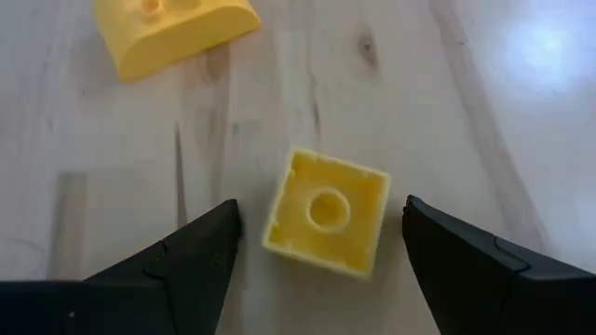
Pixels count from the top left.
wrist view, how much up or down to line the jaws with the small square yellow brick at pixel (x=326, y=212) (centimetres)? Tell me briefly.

0.8 centimetres up in the wrist view.

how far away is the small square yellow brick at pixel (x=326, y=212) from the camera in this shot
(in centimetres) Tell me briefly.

Depth: 9.5 centimetres.

